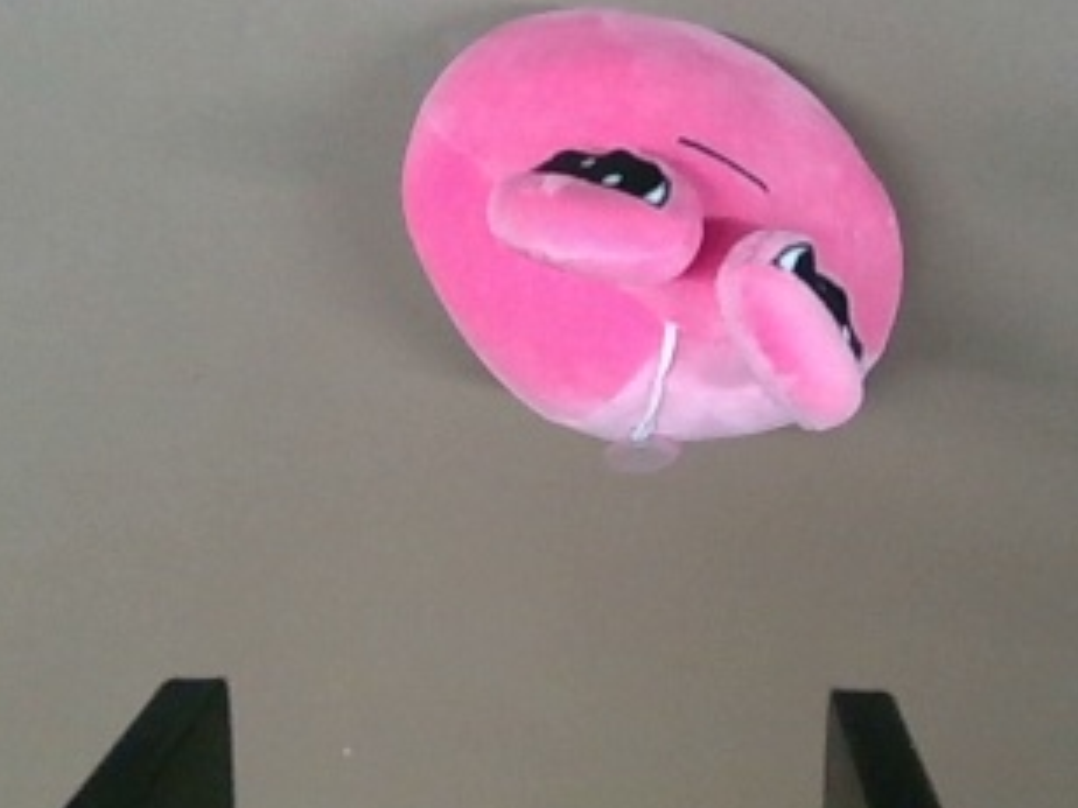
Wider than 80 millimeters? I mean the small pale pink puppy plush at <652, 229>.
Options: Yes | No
Yes
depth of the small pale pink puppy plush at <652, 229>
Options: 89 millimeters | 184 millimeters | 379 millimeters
379 millimeters
